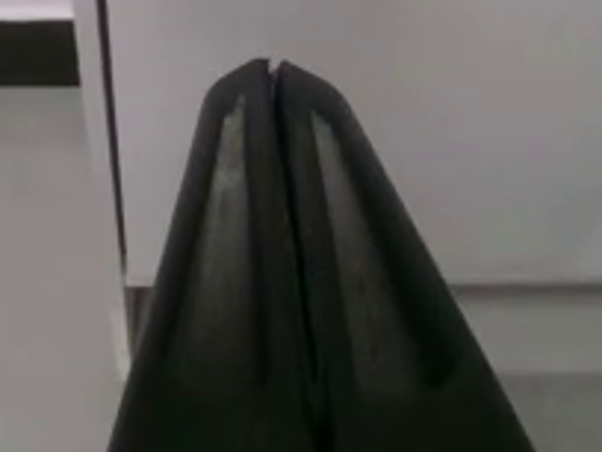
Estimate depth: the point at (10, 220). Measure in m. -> 0.741 m
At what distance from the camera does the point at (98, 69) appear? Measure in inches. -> 15.7 in
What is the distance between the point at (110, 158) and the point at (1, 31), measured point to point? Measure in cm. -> 36.1 cm
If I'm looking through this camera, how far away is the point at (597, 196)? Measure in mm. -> 532 mm
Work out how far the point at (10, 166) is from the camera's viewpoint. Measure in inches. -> 30.0 in
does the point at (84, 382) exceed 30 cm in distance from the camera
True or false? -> true
